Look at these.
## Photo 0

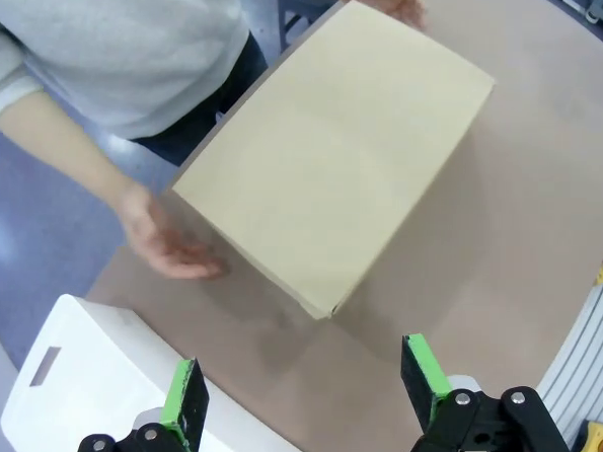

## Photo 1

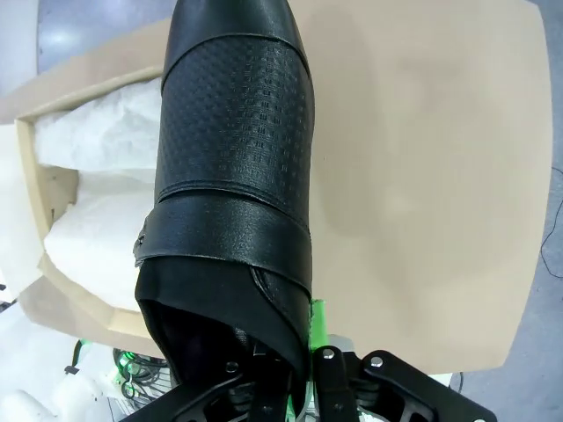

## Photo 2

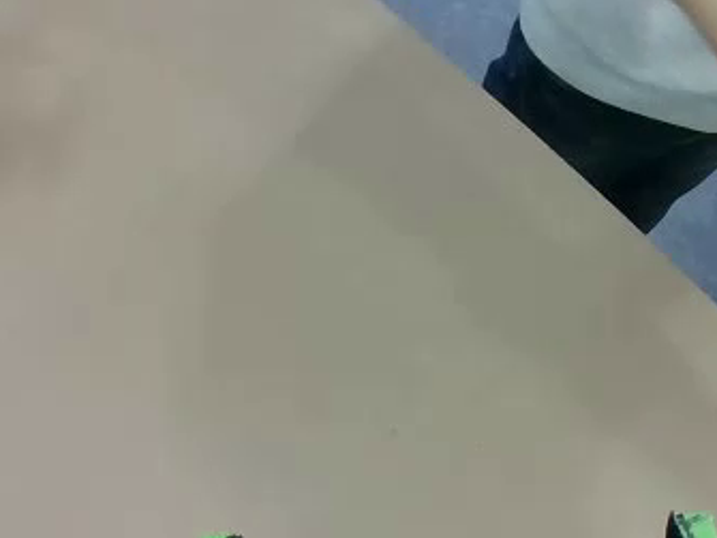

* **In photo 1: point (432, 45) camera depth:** 27 cm
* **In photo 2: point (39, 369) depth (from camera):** 50 cm
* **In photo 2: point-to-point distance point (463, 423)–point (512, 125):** 23 cm
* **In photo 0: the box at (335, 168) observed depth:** 37 cm
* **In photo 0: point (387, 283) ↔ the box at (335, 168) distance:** 17 cm
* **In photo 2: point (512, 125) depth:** 58 cm
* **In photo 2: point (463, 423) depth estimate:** 49 cm
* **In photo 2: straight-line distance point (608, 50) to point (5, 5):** 52 cm
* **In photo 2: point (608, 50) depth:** 61 cm
